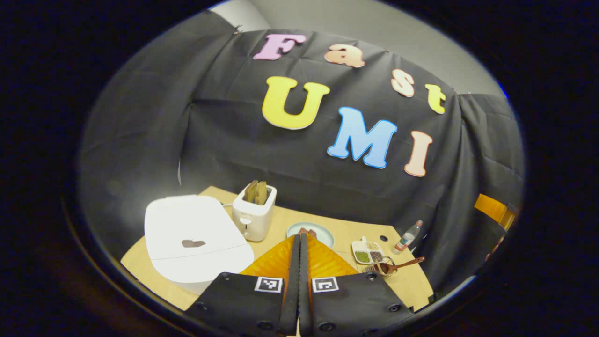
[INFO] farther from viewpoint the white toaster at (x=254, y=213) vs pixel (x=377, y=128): pixel (x=377, y=128)
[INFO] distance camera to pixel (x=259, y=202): 0.563 m
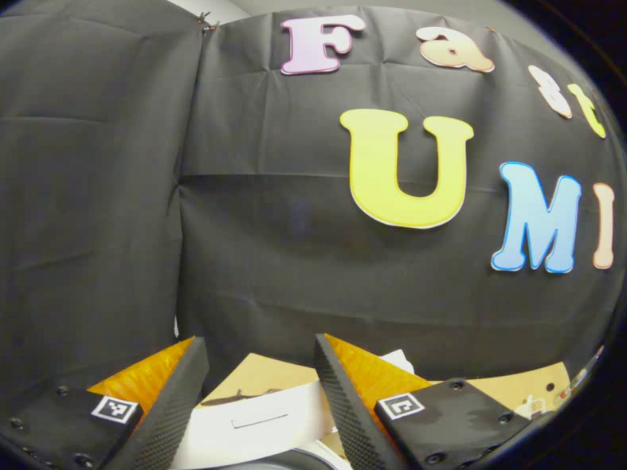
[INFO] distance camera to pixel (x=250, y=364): 0.645 m
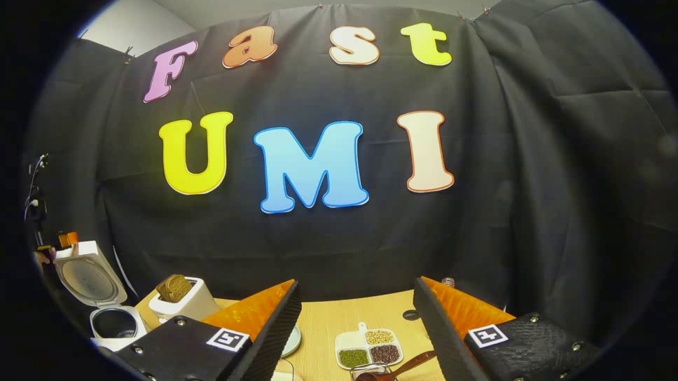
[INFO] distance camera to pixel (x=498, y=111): 0.681 m
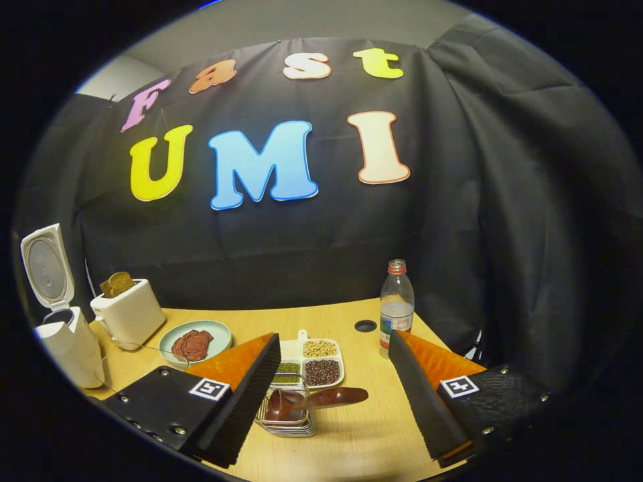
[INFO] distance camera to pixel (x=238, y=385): 0.070 m
